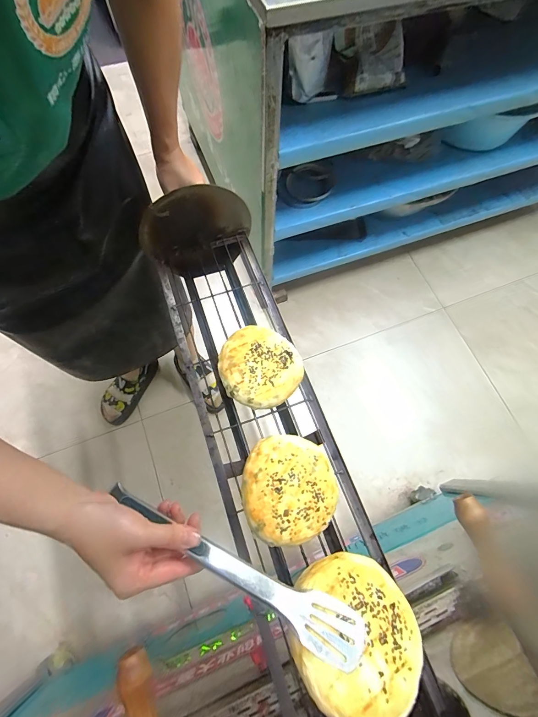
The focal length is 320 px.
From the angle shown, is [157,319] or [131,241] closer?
[131,241]

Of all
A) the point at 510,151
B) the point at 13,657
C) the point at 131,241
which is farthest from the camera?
the point at 510,151

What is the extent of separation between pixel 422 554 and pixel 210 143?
1.280 m

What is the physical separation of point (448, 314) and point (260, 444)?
45.58 inches

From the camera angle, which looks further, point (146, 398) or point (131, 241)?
point (146, 398)

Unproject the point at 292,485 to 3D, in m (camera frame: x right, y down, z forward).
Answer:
(0.027, 0.147, 0.372)

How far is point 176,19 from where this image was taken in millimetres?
368

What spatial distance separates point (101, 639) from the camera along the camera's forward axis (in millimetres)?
890

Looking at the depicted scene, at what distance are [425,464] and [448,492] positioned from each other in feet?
0.574

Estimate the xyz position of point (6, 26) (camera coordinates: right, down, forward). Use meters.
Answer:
(-0.135, -0.171, 0.166)

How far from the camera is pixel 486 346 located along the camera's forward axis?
1.211 metres

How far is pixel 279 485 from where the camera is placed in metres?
0.372

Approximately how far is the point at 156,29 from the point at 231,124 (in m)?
0.477

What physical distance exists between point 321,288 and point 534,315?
82.5 cm

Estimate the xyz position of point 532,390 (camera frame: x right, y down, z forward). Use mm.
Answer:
(942, 116, 1154)

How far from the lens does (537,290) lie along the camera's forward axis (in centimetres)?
128.4

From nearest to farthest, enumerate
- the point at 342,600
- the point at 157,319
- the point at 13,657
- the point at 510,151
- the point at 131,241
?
the point at 342,600
the point at 131,241
the point at 157,319
the point at 13,657
the point at 510,151

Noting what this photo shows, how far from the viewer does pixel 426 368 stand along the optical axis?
1.199 meters

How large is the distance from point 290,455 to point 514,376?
116.8 centimetres

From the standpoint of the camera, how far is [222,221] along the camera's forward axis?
51.7 centimetres

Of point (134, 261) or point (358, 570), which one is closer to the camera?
point (358, 570)

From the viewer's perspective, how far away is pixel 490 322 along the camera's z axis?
1.247m

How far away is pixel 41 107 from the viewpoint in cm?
21.3
